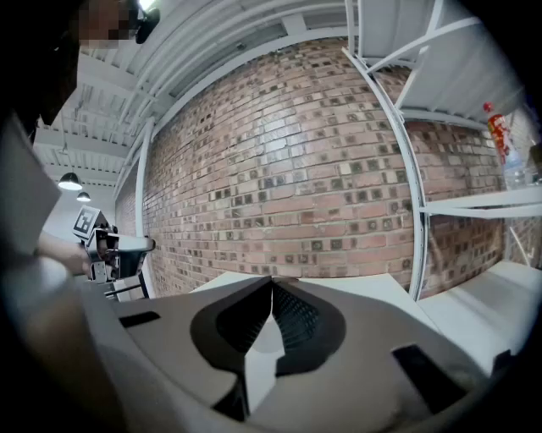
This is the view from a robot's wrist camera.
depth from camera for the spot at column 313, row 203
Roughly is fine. approx. 52 cm
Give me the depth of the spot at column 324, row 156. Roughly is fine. approx. 50 cm
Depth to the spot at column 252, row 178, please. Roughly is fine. approx. 63 cm
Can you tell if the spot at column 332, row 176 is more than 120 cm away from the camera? no
